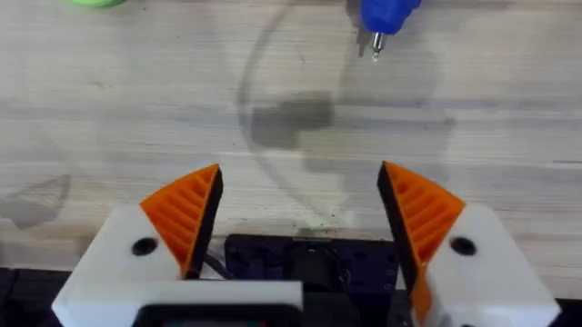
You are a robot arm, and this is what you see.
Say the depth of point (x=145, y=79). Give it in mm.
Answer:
Approximately 324 mm.
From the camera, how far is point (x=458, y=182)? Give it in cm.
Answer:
I'd say 34.7 cm.
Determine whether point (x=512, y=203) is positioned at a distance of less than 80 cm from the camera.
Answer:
yes
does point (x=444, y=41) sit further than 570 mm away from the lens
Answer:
no
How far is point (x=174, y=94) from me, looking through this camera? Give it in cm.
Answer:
Close to 32.8 cm.
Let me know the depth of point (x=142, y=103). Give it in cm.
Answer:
33.3 cm.
